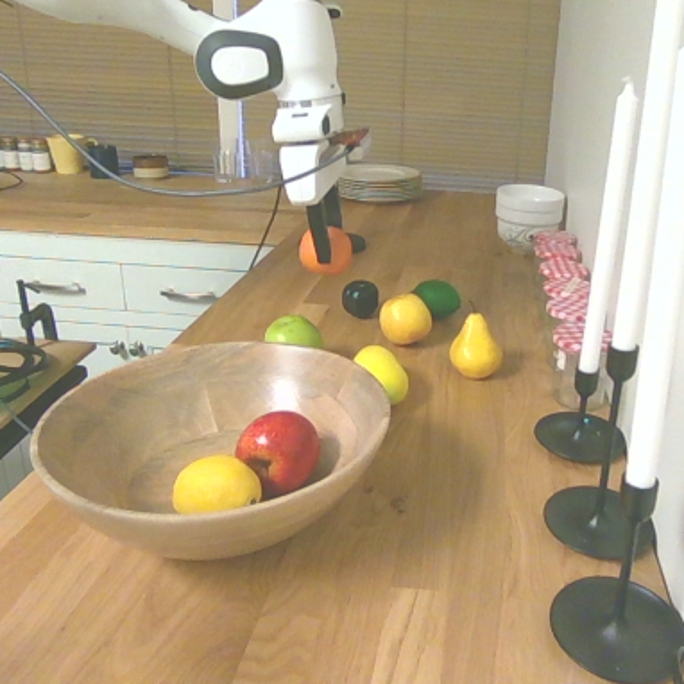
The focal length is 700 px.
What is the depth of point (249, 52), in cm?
85.8
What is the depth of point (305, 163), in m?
0.872
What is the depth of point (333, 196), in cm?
101.7
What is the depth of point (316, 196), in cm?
88.9
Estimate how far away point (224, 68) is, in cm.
86.4
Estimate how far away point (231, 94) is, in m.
0.882
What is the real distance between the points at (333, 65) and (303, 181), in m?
0.163
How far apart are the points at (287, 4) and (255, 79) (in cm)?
10.0
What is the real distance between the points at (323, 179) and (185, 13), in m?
0.300
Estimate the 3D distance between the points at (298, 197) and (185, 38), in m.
0.295
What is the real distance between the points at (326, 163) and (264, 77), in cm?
13.9
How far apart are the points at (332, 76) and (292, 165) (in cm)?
13.6
